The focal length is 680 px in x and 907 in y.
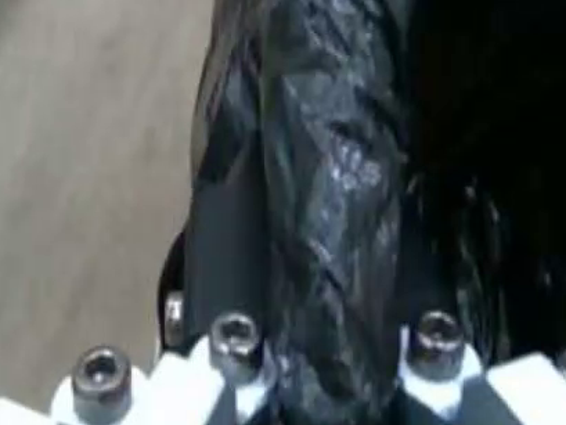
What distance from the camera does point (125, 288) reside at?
48.9cm

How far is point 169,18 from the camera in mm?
585

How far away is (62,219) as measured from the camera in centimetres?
50.2

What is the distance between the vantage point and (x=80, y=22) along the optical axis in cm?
57.2

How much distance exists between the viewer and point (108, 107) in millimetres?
543

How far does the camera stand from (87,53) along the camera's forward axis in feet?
1.84

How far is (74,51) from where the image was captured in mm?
559

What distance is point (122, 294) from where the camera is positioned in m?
0.49

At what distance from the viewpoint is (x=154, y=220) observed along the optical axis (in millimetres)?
513
